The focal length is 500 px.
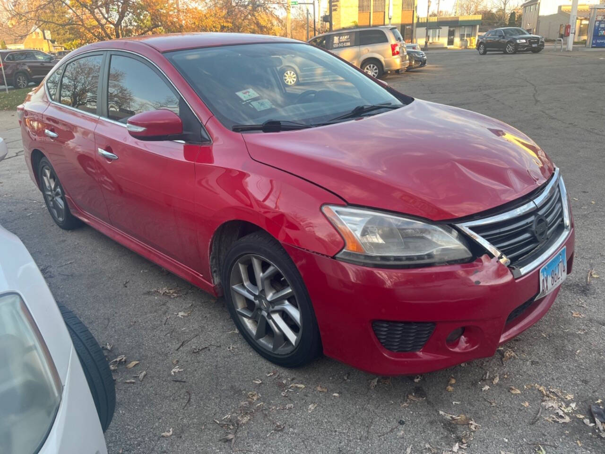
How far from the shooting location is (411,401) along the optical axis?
2.41 m

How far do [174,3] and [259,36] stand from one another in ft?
62.8

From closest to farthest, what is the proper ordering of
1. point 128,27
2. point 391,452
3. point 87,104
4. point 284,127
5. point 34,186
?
point 391,452
point 284,127
point 87,104
point 34,186
point 128,27

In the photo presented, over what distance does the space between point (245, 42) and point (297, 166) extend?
5.25 ft

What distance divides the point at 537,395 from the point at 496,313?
565 mm

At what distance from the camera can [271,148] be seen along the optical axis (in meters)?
2.52

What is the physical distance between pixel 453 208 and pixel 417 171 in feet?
0.86

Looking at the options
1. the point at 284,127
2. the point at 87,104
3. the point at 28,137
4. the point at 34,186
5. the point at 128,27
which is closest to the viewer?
the point at 284,127

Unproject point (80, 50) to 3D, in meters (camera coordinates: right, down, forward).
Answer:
(-1.88, -1.49, 4.25)

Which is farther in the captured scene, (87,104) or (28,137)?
(28,137)

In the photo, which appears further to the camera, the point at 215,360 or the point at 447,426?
the point at 215,360

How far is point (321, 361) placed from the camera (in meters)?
2.76

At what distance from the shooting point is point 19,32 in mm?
39531

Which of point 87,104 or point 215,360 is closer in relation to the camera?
point 215,360

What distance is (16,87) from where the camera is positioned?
2208 centimetres

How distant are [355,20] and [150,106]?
56.7 meters

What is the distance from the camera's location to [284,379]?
2.63 meters

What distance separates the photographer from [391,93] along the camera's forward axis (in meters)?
3.70

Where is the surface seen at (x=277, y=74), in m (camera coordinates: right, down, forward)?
(-0.17, -1.00, 3.29)

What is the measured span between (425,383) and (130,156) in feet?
7.39

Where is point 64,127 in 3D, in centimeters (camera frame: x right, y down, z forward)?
(-192, -80, 407)

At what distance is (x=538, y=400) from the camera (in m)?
2.35

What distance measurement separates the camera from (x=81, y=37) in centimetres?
2072
